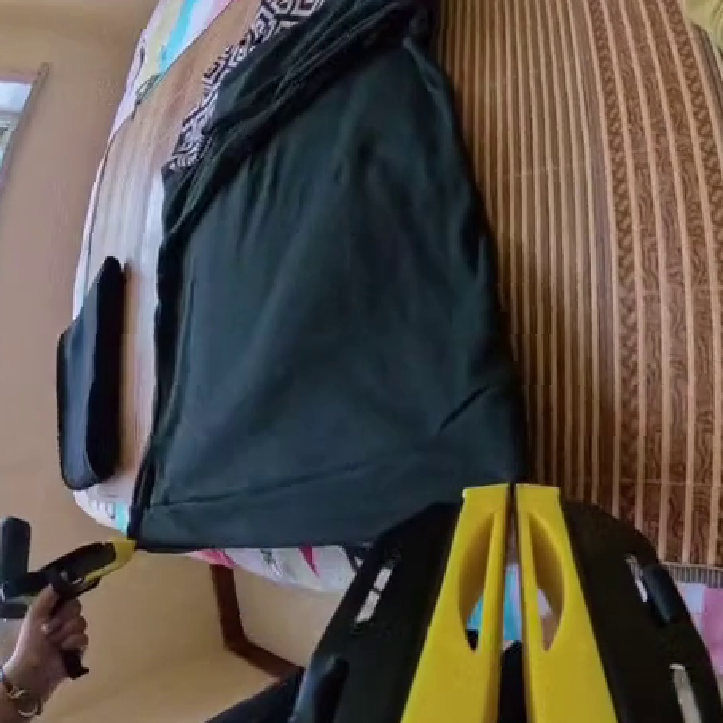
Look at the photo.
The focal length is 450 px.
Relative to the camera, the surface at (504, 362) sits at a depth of 0.286 m.
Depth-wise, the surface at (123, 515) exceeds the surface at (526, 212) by 0.498 m.
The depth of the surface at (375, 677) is 0.061 m.
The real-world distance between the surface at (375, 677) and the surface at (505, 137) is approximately 0.375 m.
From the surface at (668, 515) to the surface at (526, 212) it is 0.233 m.
